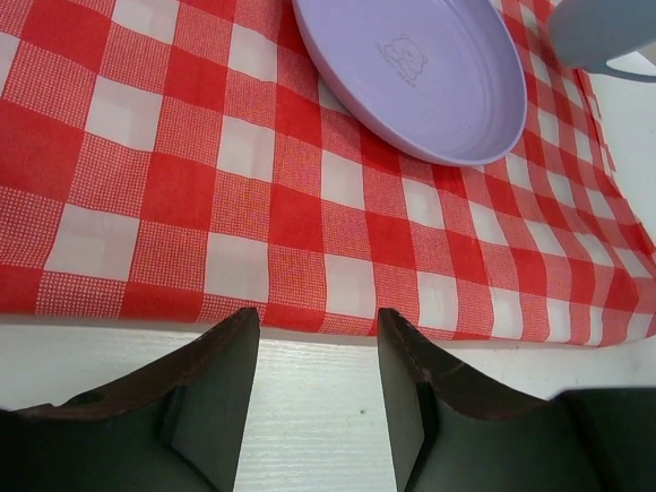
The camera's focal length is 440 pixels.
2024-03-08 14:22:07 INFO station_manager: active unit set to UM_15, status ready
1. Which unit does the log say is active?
UM_15
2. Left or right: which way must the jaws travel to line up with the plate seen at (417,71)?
right
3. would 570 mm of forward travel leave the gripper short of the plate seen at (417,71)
nope
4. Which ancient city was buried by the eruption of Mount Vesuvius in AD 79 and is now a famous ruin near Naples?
Pompeii was buried by the eruption of Mount Vesuvius in AD 79.
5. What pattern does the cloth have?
The cloth has a red and white checked pattern.
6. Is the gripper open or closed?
The gripper is open, with a gap between its two fingers.
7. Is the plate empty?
Yes, it's empty.
